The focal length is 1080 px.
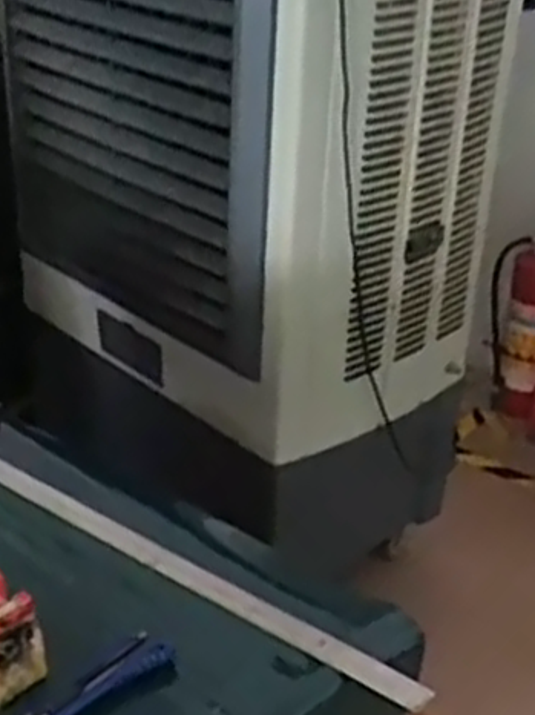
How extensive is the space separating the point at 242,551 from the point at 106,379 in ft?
3.275

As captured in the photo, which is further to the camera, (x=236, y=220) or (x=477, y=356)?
(x=477, y=356)

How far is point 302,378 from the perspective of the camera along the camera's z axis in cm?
167.6

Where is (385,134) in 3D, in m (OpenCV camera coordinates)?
(0.162, -0.311, 1.578)

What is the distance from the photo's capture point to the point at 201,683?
86.6 centimetres

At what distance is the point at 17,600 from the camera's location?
0.788 metres

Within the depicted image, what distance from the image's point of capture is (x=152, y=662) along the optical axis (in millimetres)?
814

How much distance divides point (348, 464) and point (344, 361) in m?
0.179

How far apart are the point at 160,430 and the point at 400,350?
44.2 cm

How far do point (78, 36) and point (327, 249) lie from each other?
54.3cm

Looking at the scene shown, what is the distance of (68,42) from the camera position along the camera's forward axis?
5.785 ft

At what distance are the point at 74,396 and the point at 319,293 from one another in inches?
25.76

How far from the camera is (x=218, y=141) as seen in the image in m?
1.552

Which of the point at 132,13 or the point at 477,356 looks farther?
the point at 477,356

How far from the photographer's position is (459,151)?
1762mm

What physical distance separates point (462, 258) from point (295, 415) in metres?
0.404

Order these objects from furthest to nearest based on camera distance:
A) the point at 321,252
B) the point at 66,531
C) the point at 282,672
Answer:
1. the point at 321,252
2. the point at 66,531
3. the point at 282,672

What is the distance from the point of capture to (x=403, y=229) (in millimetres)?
1720

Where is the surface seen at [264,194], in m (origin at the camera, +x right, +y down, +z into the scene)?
(-0.007, -0.226, 1.544)

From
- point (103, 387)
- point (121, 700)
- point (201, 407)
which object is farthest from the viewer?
point (103, 387)

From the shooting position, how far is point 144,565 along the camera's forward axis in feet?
3.126

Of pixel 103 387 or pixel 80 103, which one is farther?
pixel 103 387

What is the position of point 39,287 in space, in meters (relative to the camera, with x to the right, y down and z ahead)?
(-0.442, -0.134, 2.068)
